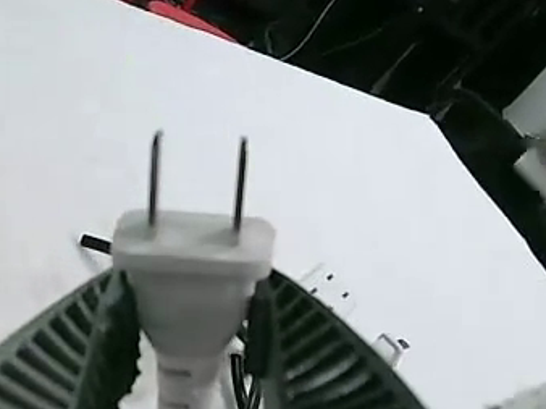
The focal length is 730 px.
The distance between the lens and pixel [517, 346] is 0.501 meters.
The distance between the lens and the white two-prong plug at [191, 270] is 0.115 meters.
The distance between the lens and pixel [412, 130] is 0.643 meters.
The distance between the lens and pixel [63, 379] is 0.096 meters.
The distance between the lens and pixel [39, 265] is 0.281 meters.
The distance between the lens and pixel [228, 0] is 2.200 meters.
